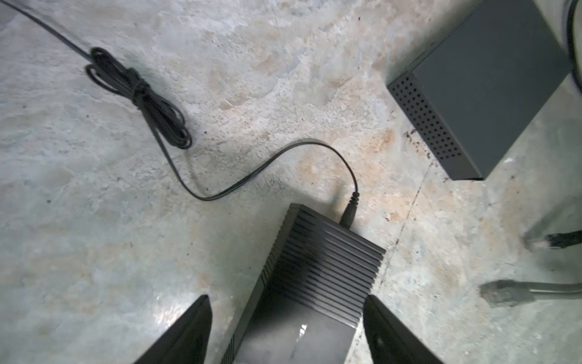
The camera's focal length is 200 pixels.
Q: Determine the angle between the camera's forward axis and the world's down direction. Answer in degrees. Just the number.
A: 14
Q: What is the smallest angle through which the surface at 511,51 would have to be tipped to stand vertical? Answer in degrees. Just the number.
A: 90
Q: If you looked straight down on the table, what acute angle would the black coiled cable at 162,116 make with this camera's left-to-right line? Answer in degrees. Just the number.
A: 39
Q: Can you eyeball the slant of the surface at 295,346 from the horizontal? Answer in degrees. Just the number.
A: 1
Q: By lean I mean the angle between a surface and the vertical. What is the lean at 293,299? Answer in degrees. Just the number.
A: 87
